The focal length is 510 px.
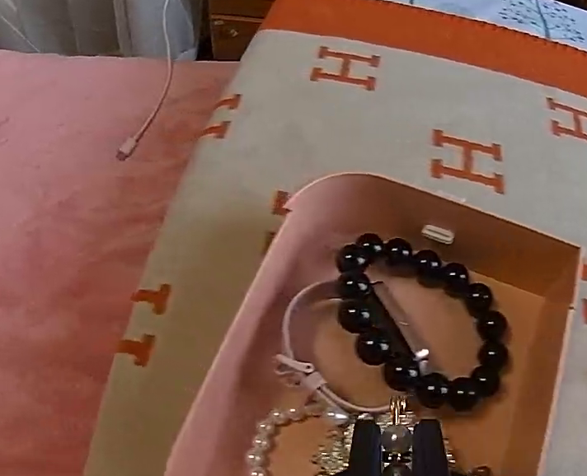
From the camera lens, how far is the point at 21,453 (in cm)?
32.7

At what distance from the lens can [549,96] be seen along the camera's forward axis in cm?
34.2

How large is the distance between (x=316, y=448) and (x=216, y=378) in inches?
2.22

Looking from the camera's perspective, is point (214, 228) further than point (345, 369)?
Yes

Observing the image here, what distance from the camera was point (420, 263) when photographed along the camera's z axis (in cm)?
24.0

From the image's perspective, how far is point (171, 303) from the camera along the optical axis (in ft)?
0.822

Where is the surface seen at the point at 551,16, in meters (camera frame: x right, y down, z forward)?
(0.242, -0.231, 0.425)

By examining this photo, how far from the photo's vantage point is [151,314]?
247 millimetres

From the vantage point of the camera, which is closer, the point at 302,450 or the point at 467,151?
the point at 302,450

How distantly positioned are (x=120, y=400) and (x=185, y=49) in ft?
3.919

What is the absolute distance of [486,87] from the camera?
0.344m

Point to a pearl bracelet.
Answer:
(262, 467)

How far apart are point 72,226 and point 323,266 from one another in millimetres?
298

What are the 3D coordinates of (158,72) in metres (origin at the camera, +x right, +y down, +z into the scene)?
(-0.164, -0.198, 0.568)

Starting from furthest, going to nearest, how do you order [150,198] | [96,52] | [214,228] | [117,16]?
[96,52]
[117,16]
[150,198]
[214,228]

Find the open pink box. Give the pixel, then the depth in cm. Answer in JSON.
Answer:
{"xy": [225, 376], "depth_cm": 19.5}

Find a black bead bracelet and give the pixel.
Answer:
[423, 319]

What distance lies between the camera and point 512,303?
24.0 centimetres

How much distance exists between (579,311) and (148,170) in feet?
1.280

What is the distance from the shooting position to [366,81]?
345 millimetres
